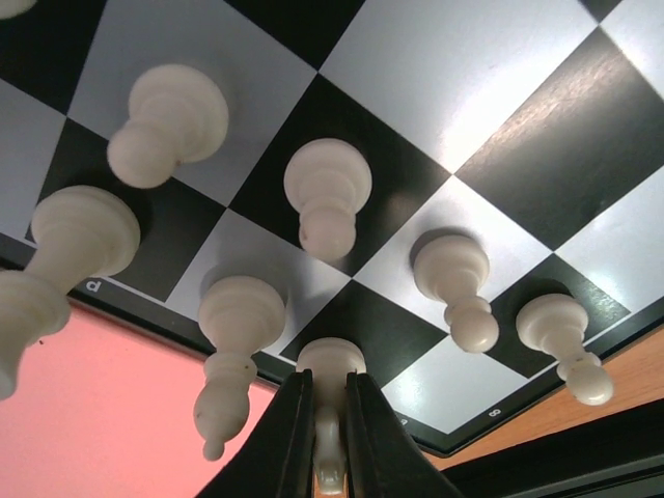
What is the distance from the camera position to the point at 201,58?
0.065 m

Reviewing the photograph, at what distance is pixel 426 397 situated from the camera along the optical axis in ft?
0.388

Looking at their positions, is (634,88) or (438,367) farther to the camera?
(438,367)

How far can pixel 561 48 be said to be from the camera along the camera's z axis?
6.5cm

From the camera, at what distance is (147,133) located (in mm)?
52

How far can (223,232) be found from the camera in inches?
3.33

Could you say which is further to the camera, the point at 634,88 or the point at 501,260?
the point at 501,260

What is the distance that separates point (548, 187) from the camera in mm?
79

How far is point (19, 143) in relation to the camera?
7.3 cm

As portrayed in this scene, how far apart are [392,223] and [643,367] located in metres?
0.118

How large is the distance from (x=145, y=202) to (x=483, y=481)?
0.656 ft

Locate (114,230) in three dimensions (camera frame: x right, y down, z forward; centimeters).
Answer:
(-4.0, -0.4, 7.6)

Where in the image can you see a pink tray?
[93, 415]

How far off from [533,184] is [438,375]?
0.193ft

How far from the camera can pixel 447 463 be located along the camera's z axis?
0.564 ft

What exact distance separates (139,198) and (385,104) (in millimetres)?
50

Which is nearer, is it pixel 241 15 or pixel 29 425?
pixel 241 15

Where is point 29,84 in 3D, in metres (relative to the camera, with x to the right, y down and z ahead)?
(-0.050, -0.028, 0.067)
